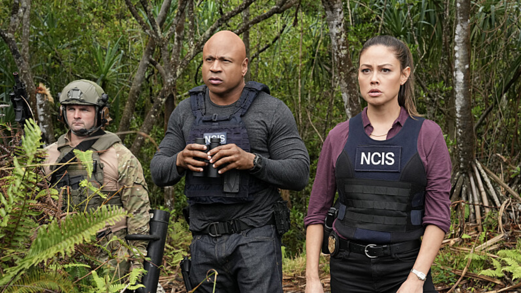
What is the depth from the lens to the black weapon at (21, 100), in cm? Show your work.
Edges: (12, 74), (25, 122)
True span parallel to the image plane ≈ 29.3 cm
Span in pixels = √((25 − 12)² + (122 − 74)²) = 50 px
Focal length ≈ 520 px
Distance = focal length × true span / span in pixels = 520 × 29.3 / 50 = 304.7 cm
